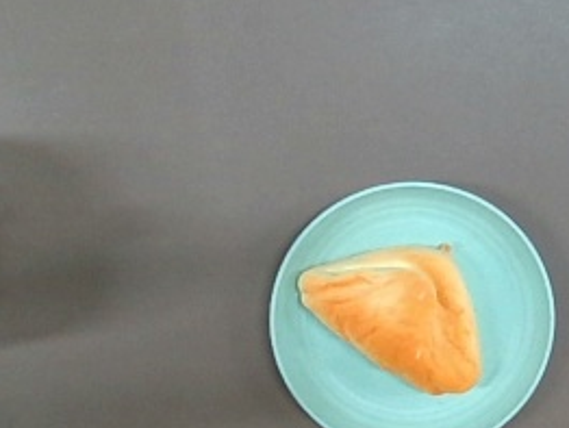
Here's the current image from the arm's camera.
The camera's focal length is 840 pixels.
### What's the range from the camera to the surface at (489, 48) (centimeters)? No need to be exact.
57 cm

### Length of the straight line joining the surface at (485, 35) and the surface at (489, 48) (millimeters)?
9 mm

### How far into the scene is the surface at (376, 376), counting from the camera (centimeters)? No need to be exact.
60 cm

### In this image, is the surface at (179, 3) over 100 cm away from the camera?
no

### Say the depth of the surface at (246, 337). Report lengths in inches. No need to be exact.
24 in

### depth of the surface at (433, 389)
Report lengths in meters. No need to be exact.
0.57 m

